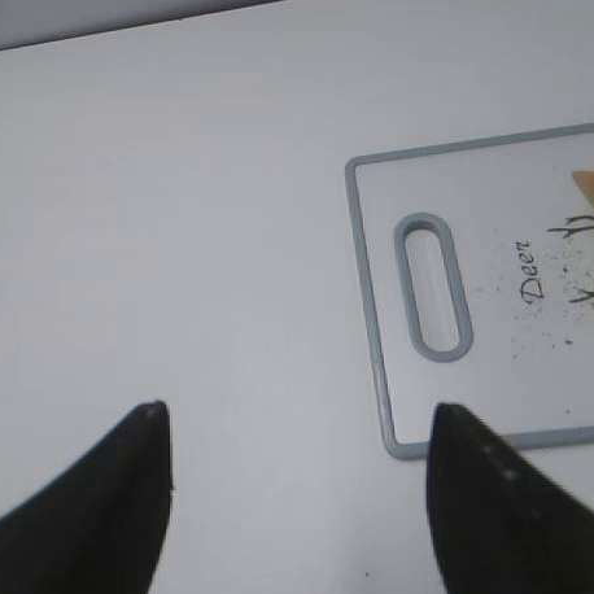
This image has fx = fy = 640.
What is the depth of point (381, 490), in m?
0.391
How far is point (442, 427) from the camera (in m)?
0.108
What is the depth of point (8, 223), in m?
0.510
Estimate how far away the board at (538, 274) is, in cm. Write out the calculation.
Real span ~ 22.2 cm
Endpoints: (520, 134), (561, 444)
Span in pixels = sqrt((561 - 520)**2 + (444 - 134)**2) = 313 px
Distance = focal length * real span / span in pixels = 640 * 22.2 / 313 = 45.4 cm
